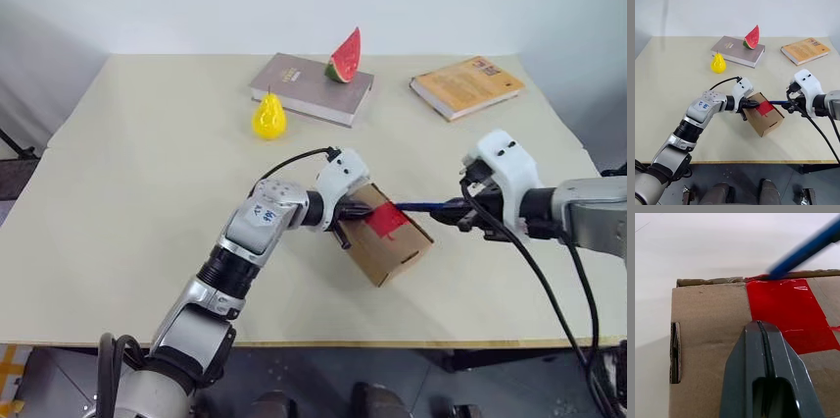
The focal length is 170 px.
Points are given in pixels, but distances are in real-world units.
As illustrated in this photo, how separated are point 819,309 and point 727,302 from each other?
65 millimetres

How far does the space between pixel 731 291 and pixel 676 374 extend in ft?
0.204

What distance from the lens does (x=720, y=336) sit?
101mm

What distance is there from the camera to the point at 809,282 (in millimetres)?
129

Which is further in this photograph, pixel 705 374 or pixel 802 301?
pixel 802 301

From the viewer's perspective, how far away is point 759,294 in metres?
0.118

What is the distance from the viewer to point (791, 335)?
0.103m

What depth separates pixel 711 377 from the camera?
0.086m

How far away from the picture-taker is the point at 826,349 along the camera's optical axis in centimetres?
9.9

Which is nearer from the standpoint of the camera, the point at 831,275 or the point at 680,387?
the point at 680,387

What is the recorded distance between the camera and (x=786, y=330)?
10.5 cm

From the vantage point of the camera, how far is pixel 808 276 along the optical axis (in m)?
0.134

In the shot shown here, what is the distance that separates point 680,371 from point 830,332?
0.307 ft

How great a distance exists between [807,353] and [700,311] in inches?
2.79

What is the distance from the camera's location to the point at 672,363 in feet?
0.292

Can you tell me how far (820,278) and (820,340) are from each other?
0.056 metres

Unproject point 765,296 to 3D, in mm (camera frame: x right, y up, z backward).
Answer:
(20, 14, -118)

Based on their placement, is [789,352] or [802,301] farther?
[802,301]

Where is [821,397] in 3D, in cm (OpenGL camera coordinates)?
(4.3, -4.2, -8.2)

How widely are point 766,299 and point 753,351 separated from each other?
5.9 centimetres

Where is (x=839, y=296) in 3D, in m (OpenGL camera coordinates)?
(0.078, 0.015, -0.124)
